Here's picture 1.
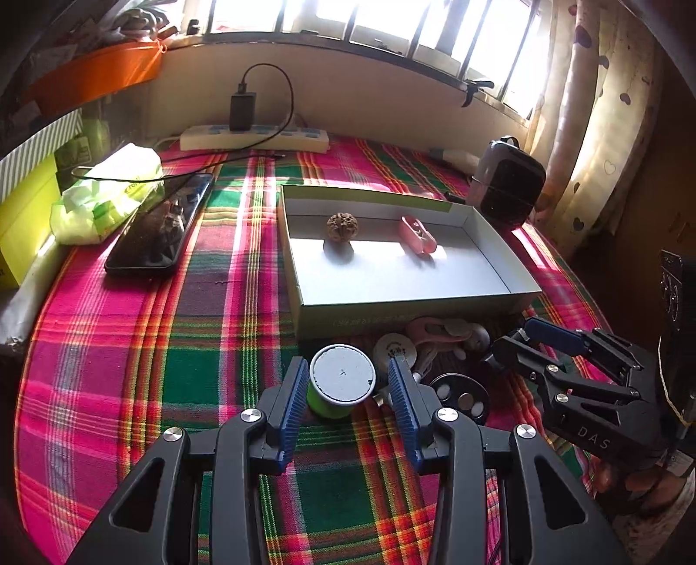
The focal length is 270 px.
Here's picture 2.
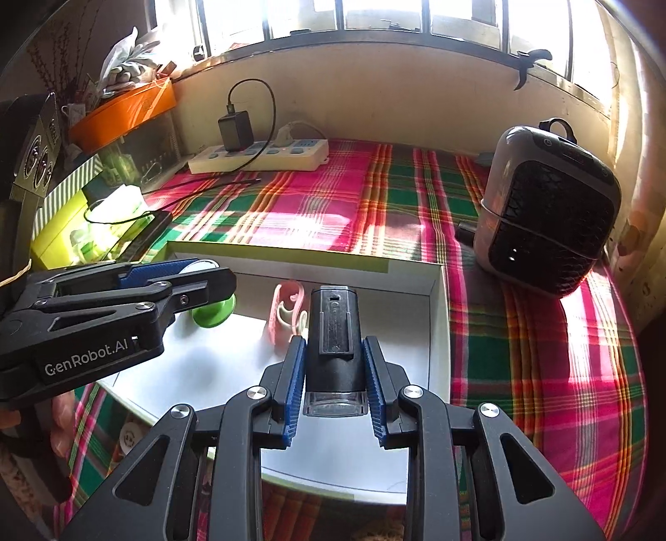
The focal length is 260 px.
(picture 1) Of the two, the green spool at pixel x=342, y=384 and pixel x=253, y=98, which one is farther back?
pixel x=253, y=98

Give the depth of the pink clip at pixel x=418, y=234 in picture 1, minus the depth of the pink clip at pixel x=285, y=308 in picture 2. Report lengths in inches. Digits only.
3.6

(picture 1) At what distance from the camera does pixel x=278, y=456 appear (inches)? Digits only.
2.6

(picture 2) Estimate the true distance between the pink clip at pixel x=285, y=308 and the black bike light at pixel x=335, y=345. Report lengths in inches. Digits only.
3.0

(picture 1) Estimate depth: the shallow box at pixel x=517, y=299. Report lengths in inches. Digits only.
8.4

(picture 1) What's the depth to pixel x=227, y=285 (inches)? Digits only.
7.3

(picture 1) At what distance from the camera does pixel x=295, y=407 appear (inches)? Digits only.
3.5

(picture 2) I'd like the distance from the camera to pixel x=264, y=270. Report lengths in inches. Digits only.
8.1

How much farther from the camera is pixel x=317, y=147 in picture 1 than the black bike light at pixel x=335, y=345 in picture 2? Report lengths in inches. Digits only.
11.2

